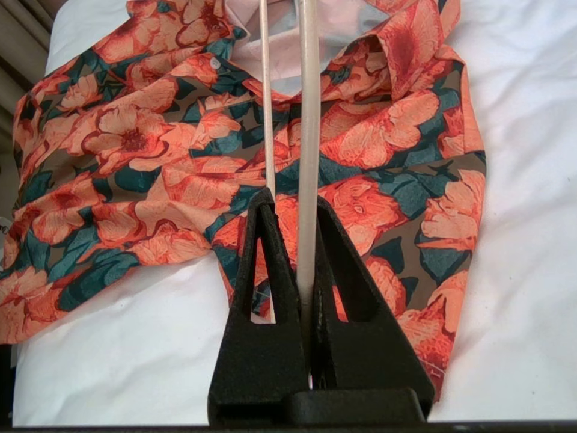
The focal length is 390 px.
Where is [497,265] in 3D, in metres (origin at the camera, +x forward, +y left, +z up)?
(0.251, -0.130, -0.031)

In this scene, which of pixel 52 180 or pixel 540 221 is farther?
pixel 52 180

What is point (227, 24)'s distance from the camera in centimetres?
42.8

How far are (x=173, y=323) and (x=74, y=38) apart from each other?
554mm

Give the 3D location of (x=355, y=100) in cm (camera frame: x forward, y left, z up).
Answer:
(33.3, -5.6, 9.8)

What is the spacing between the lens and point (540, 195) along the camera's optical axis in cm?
26.2

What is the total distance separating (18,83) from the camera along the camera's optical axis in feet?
4.34

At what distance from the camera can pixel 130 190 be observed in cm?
37.5

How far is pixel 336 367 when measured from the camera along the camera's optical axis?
0.237ft

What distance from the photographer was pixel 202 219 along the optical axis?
0.30m

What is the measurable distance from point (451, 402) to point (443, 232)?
0.334ft

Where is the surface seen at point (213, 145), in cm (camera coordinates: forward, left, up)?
(38.9, 7.7, 7.1)

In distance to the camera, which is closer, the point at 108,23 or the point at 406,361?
the point at 406,361

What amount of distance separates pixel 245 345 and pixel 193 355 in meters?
0.23

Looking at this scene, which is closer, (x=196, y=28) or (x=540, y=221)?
(x=540, y=221)

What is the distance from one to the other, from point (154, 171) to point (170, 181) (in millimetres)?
25

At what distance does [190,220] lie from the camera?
0.31 metres

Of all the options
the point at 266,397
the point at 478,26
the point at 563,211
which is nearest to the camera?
the point at 266,397

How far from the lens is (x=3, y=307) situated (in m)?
0.36

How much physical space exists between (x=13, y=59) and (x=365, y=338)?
1591 mm

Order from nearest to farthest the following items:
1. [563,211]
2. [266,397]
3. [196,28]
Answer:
[266,397] → [563,211] → [196,28]

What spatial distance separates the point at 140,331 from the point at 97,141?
0.23 meters

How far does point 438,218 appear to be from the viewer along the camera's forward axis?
266 mm
